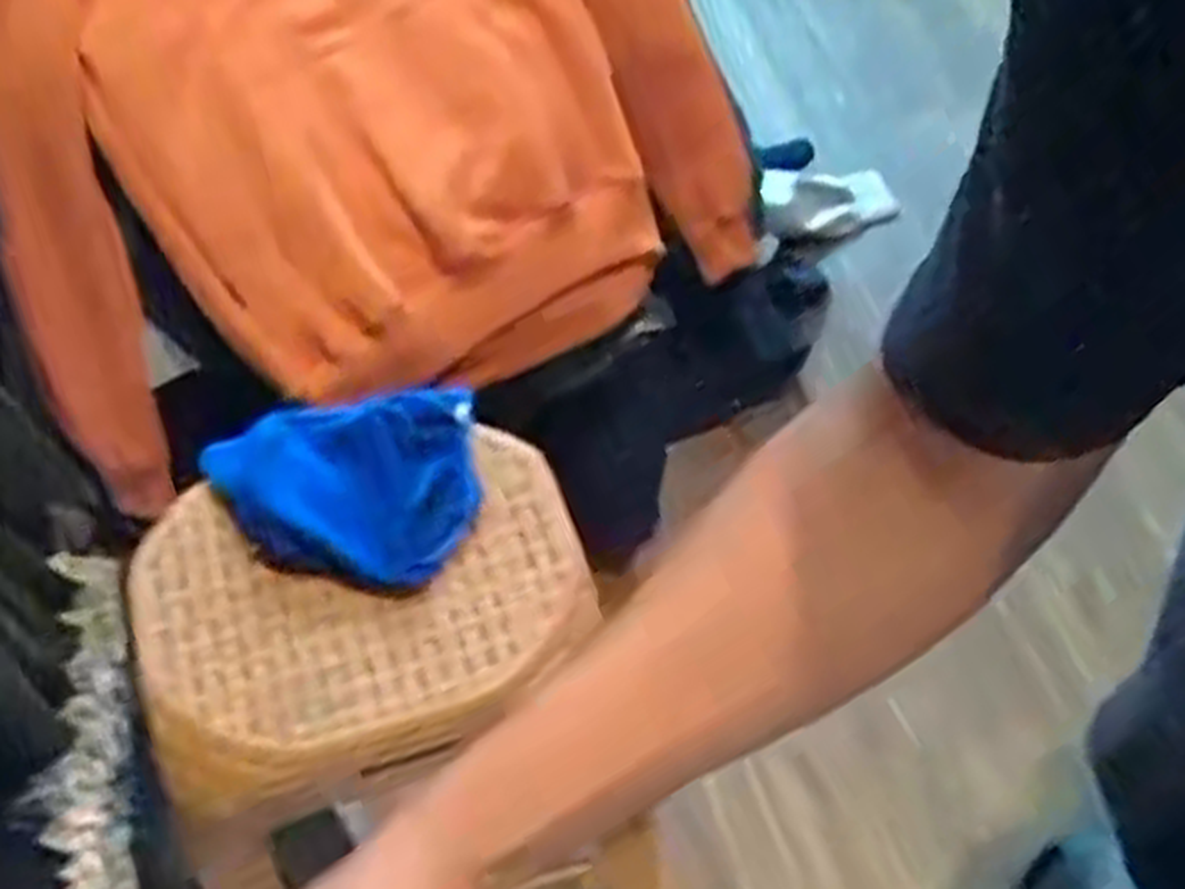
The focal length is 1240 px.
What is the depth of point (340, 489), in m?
0.86
